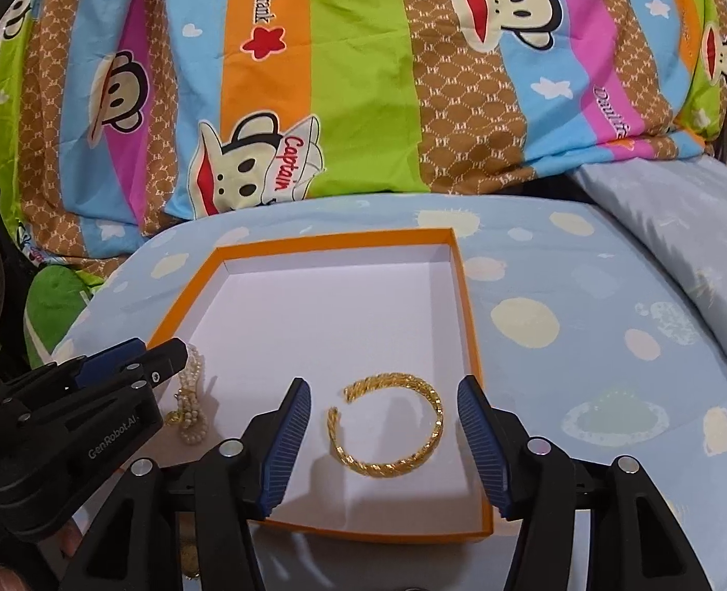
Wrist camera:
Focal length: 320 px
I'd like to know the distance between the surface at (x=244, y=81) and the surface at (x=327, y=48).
129 millimeters.

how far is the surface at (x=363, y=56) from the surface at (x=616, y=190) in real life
373 millimeters.

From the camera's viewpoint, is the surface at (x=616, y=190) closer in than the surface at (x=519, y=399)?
No.

